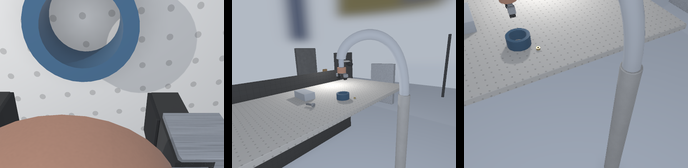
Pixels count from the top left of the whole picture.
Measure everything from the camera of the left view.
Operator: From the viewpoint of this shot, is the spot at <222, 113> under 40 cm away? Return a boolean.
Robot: true
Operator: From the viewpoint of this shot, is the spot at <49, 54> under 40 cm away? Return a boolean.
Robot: true
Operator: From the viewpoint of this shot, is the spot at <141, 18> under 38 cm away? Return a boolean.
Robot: true
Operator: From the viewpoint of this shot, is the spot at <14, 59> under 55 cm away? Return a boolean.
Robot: true
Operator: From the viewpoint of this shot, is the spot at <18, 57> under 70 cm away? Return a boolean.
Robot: true
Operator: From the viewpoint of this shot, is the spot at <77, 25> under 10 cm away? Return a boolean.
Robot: false
